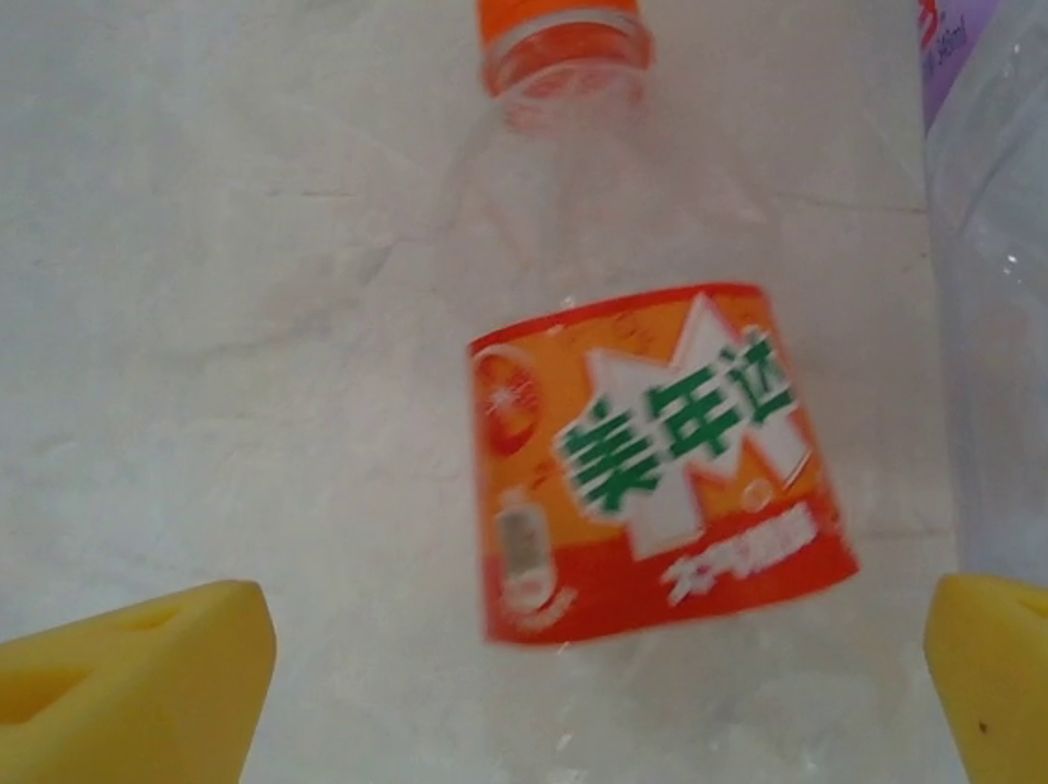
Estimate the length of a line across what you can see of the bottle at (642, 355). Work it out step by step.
Actual size: about 4.3 cm
Opposite edges: (472, 374), (780, 340)
Apparent size = sqrt((780 - 472)^2 + (374 - 340)^2) = 310 px
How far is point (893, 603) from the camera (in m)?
0.135
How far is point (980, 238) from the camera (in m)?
0.142
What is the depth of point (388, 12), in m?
0.176
